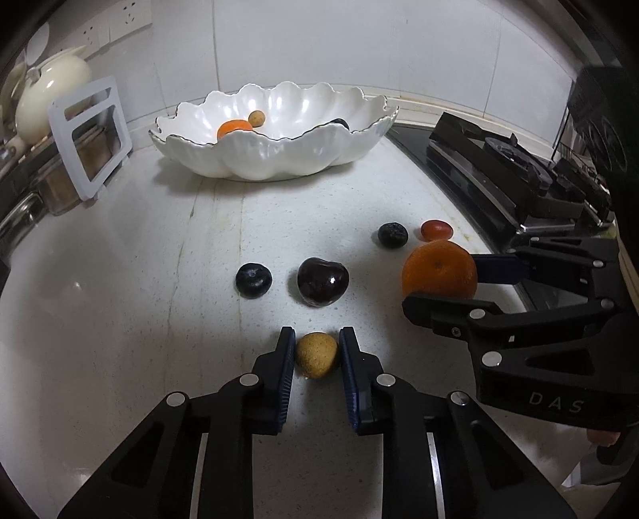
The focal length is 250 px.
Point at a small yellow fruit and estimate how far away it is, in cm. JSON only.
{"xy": [316, 354], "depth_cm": 10.4}
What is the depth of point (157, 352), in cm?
11.9
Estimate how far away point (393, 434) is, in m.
0.053
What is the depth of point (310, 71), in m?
0.325
